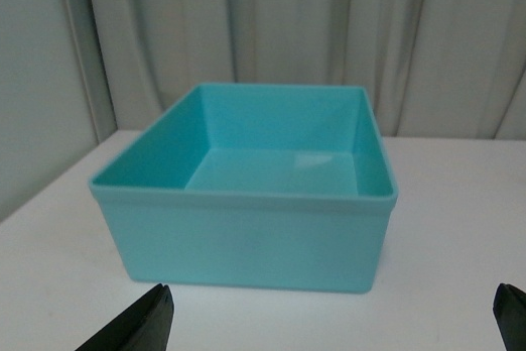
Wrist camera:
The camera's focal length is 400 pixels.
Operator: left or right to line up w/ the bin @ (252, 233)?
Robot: Left
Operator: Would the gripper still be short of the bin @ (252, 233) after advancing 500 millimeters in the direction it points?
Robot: No
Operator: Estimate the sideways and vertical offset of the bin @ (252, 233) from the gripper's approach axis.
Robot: Left by 41 millimeters; down by 121 millimeters
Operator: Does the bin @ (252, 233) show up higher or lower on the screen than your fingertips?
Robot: Higher
